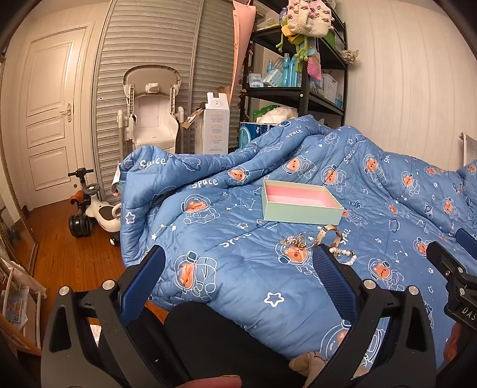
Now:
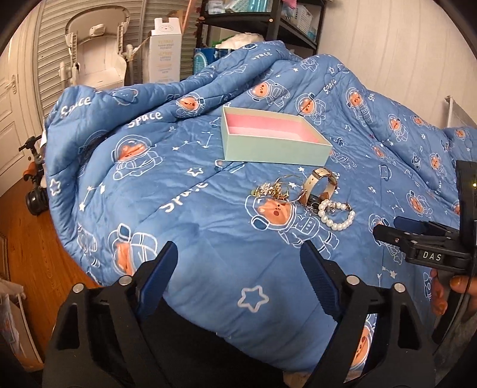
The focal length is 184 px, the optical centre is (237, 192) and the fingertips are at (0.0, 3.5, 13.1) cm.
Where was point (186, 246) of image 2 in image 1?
[235, 267]
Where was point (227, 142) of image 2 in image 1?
[266, 207]
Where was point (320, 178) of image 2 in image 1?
[327, 231]
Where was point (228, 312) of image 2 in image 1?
[257, 306]
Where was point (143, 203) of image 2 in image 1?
[208, 240]
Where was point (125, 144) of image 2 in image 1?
[191, 200]
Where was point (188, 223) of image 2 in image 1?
[237, 255]
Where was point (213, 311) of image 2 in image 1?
[247, 305]
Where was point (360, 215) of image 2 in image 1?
[362, 259]
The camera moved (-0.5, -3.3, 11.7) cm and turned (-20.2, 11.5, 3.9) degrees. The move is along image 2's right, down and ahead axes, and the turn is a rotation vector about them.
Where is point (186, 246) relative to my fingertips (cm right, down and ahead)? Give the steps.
In image 1: (235, 267)
Lens distortion: too large to triangulate
Depth: about 16.7 cm
Right of the camera: about -4.9 cm
Down from the camera: about 5.2 cm
From the fingertips = (right, down, depth) - fingertips = (-4.9, 5.2, 16.7) - (0.0, 3.5, 13.1) = (-4.9, 1.7, 3.6) cm
Between the fingers? no
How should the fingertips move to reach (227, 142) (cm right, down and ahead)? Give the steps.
In image 1: (266, 207)
Lens distortion: small
Without the rotation = (266, 207) rotated by (20.2, -11.5, -3.9) degrees = (228, 140)
Parallax in y = 140 - 142 = -2 px, too small to triangulate
Depth: about 27.4 cm
Right of the camera: about -1.6 cm
Down from the camera: about -7.7 cm
From the fingertips = (right, down, depth) - fingertips = (-1.6, -7.7, 27.4) - (0.0, 3.5, 13.1) = (-1.6, -11.2, 14.3) cm
Between the fingers? no
